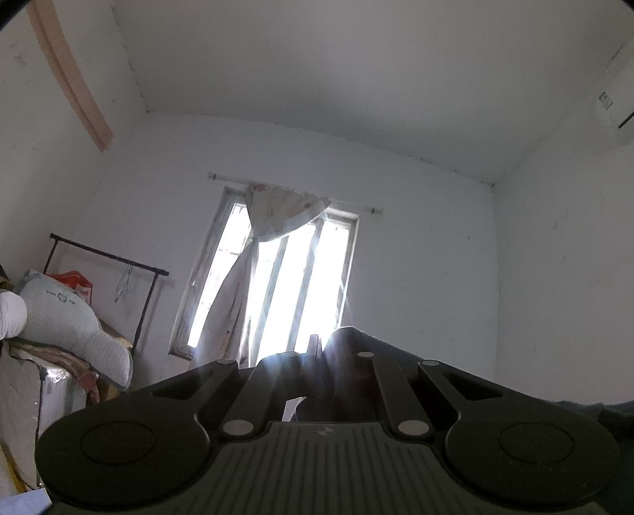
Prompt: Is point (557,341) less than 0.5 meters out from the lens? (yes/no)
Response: no

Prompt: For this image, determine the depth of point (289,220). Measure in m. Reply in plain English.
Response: Point (289,220) sits 1.70 meters from the camera.

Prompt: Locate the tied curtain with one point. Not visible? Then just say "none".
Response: (235,297)

